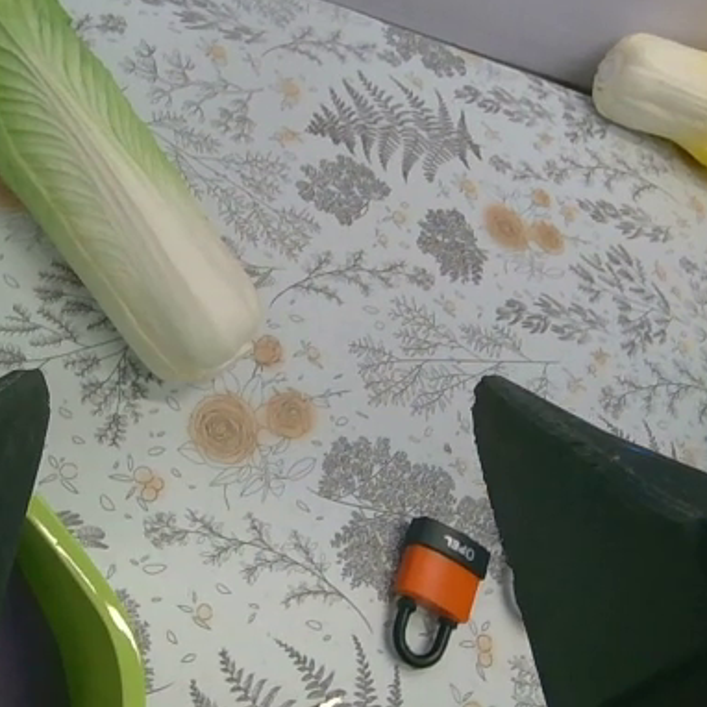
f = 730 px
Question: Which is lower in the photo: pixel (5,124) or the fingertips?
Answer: the fingertips

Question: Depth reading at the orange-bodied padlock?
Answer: 38.3 cm

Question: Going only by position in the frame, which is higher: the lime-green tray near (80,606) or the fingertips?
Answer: the fingertips

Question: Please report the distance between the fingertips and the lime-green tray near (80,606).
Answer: 16.2 cm

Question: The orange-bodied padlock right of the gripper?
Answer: yes

